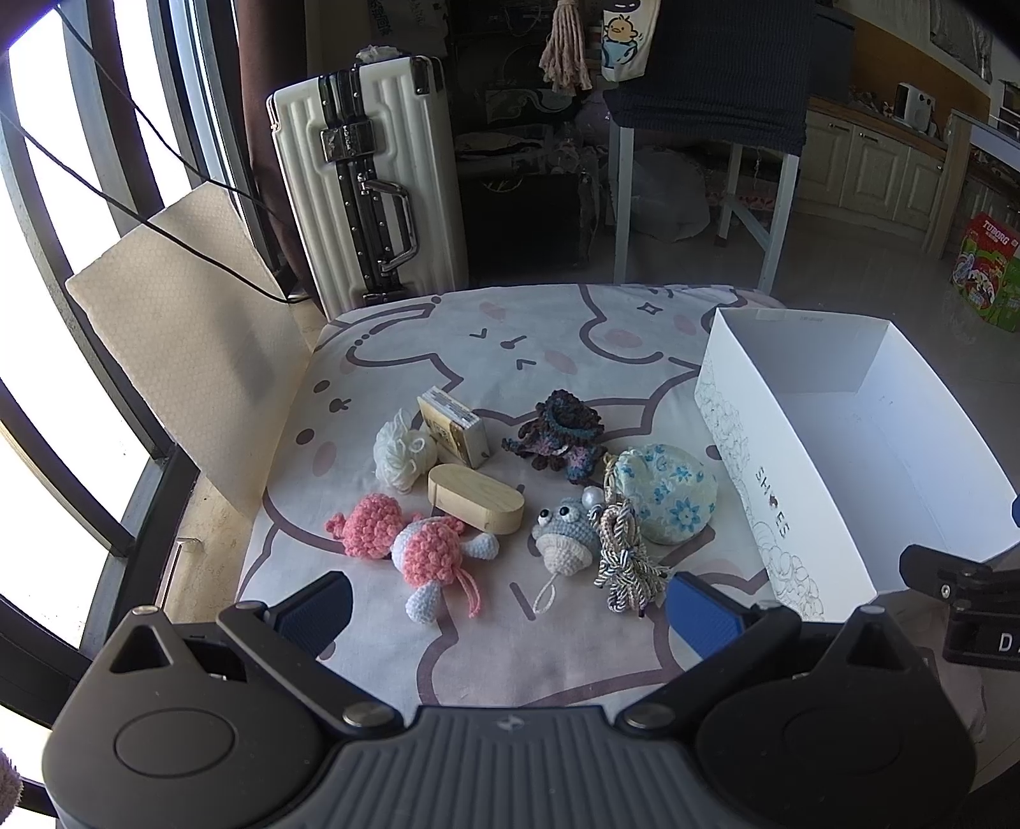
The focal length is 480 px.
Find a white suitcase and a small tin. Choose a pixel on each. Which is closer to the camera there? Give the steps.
White suitcase: pixel (377, 178), depth ≈ 54.9 cm
Small tin: pixel (454, 425), depth ≈ 42.6 cm
Comparison: 42.6 < 54.9
Closer to the camera: small tin
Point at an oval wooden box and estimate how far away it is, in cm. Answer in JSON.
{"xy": [477, 498], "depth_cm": 39.4}
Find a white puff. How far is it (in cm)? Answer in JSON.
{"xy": [401, 449], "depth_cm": 42.1}
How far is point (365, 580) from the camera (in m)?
0.386
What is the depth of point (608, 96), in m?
0.693
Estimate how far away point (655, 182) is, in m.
1.075
